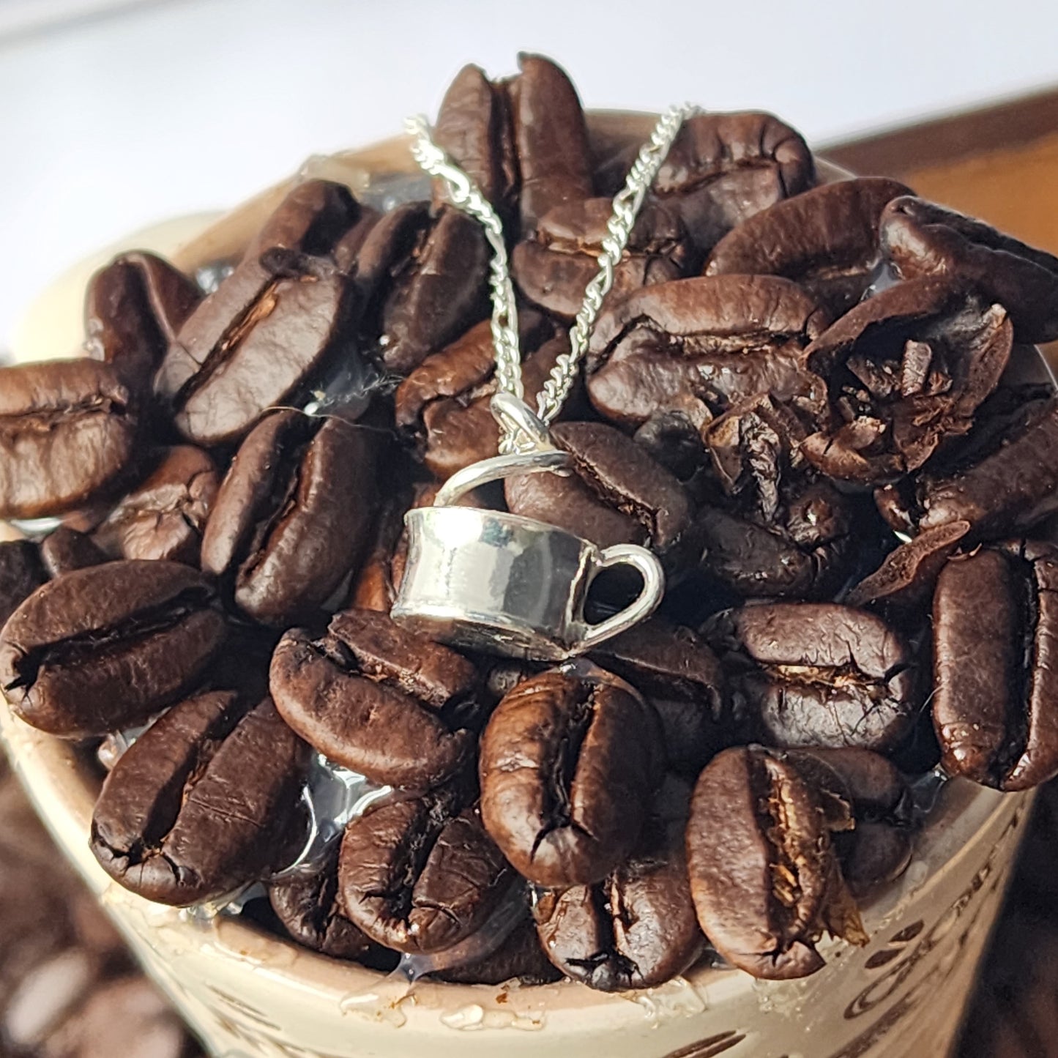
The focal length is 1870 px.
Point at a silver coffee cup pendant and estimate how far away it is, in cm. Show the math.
Location: (511, 572)
Edge pixels: (409, 548), (655, 605)
Apparent size = sqrt((655 - 409)^2 + (605 - 548)^2) = 253 px
Real size: about 1.4 cm
Depth = focal length * real size / apparent size = 1870 * 1.4 / 253 = 10.3 cm
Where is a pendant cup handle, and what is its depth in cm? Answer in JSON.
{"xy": [634, 608], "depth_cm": 10.4}
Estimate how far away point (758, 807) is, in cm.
9.7
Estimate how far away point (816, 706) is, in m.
0.105
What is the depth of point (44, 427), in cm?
11.7
